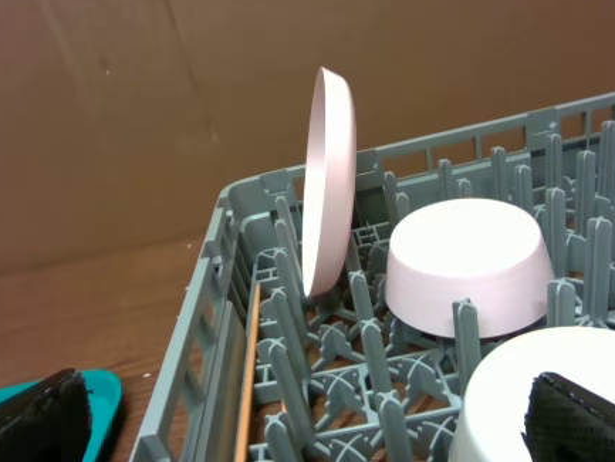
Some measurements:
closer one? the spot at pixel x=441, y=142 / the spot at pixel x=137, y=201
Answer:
Weighing the spot at pixel x=441, y=142 against the spot at pixel x=137, y=201 for camera distance, the nearer is the spot at pixel x=441, y=142.
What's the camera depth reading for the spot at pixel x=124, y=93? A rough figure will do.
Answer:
The spot at pixel x=124, y=93 lies at roughly 57cm from the camera.
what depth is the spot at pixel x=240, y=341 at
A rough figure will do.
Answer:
The spot at pixel x=240, y=341 is at a depth of 36cm.
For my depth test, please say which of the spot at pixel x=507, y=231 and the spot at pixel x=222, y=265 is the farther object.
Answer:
Comparing how far the spot at pixel x=507, y=231 and the spot at pixel x=222, y=265 are from the camera, the farther is the spot at pixel x=222, y=265.
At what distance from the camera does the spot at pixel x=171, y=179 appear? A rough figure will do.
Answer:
The camera is separated from the spot at pixel x=171, y=179 by 62cm.
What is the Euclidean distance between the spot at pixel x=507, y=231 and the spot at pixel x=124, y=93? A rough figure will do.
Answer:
A string stretched from the spot at pixel x=507, y=231 to the spot at pixel x=124, y=93 would measure 48cm.
